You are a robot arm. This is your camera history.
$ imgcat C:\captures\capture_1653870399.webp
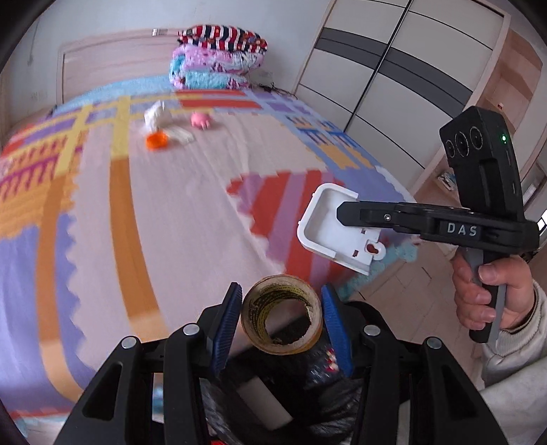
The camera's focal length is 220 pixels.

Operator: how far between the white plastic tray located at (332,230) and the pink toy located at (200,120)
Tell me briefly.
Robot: Around 10.0 in.
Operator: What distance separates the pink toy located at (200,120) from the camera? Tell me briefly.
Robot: Maybe 11.3 in.
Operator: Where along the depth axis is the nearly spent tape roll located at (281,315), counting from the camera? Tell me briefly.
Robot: It's roughly 6.9 in from the lens.
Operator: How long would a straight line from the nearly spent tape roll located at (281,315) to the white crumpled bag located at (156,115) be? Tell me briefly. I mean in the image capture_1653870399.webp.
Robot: I get 11.9 in.
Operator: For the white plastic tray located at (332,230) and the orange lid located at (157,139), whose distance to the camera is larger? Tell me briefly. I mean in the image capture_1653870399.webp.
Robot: The orange lid lies farther out.
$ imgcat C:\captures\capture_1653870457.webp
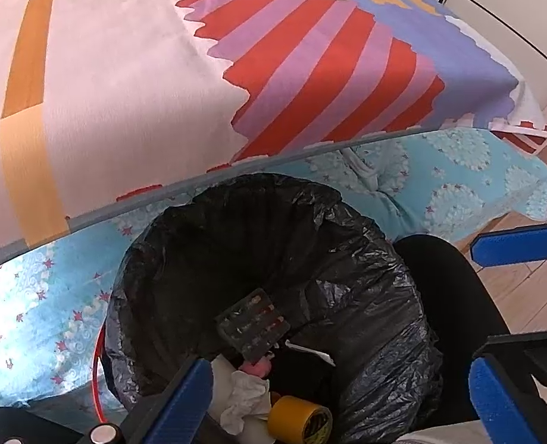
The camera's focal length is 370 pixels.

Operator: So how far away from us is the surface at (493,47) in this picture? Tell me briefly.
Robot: Its depth is about 14.5 in.
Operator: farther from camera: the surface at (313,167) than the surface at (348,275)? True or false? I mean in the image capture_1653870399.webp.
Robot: True
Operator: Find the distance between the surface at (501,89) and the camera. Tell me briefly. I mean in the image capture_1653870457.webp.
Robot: Estimated at 12.4 in.
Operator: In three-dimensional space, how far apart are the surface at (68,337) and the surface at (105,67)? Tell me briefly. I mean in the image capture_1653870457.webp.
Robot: approx 11.1 in
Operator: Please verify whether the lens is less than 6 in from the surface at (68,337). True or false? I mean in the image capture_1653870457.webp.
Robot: False
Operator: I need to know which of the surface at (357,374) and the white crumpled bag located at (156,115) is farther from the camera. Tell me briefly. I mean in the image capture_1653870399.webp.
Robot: I think the white crumpled bag located at (156,115).
